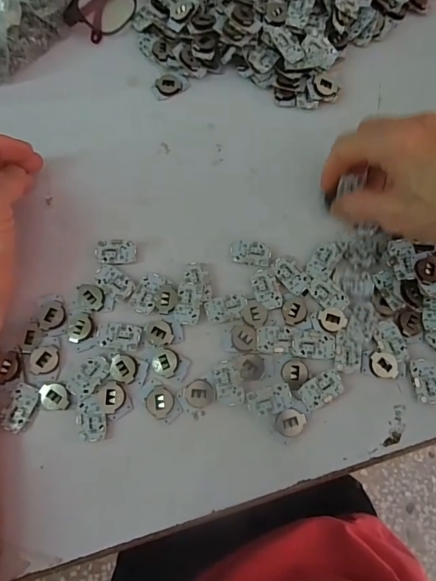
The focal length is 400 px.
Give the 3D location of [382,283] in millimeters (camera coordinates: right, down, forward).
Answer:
(117, -5, 273)

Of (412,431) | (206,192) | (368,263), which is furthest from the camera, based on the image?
(206,192)

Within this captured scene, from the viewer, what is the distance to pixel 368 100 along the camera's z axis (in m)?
0.326

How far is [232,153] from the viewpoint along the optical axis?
319 millimetres

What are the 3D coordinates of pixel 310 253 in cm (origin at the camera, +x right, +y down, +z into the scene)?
(6.9, -2.6, 28.6)

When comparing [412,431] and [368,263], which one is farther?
[368,263]

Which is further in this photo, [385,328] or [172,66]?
[172,66]

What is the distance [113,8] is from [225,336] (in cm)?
30.9

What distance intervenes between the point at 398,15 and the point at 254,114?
16.5 centimetres

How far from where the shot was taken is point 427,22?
1.147ft

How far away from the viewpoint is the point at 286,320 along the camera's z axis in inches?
10.74

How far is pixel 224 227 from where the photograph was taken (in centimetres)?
29.7

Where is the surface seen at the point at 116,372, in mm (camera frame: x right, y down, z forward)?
(-66, 55, 268)

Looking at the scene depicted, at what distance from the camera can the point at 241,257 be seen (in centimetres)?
28.8

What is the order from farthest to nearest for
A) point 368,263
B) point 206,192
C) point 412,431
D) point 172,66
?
point 172,66, point 206,192, point 368,263, point 412,431

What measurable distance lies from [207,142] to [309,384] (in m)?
0.205

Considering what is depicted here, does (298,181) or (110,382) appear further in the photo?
(298,181)

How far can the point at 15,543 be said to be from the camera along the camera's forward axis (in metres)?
0.247

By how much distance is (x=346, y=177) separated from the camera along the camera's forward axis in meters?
0.279

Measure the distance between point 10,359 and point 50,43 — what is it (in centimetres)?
27.0

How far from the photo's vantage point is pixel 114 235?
0.298m

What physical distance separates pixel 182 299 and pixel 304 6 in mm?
255

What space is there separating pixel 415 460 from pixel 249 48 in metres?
1.011
